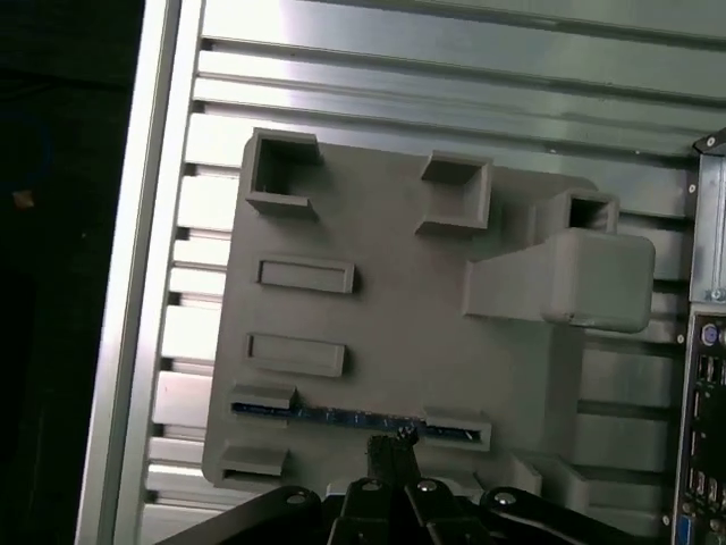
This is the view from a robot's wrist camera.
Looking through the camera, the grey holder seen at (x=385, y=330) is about 27 centimetres away.
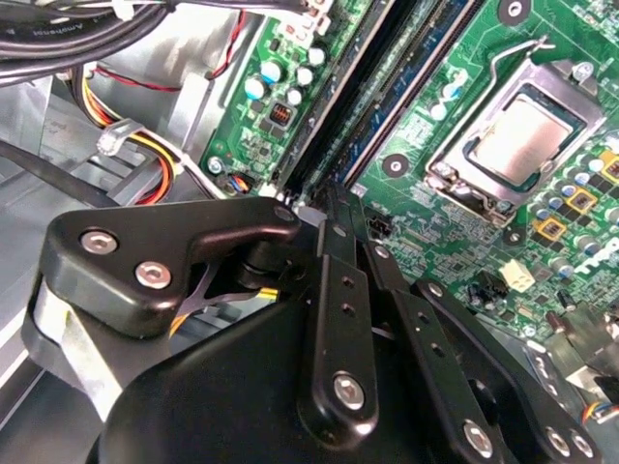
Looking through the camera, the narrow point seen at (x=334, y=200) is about 15 centimetres away.
